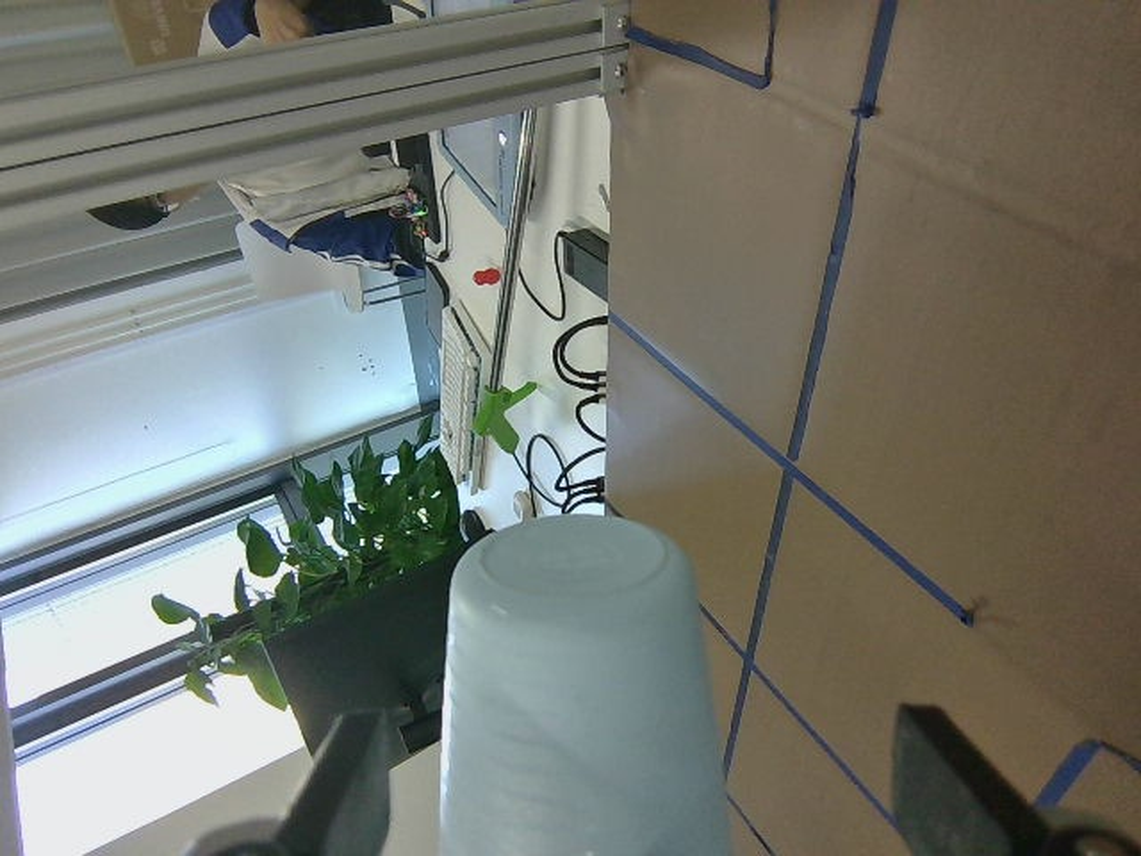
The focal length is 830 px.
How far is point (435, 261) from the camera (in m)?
1.357
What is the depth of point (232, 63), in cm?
45.5
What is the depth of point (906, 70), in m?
0.402
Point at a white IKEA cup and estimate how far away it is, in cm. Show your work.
Location: (583, 753)
Opposite edges: (446, 685), (708, 685)
Apparent span = 708 − 446 = 262 px
True span ≈ 6.2 cm
Depth = focal length × true span ÷ apparent span = 830 × 6.2 ÷ 262 = 19.6 cm
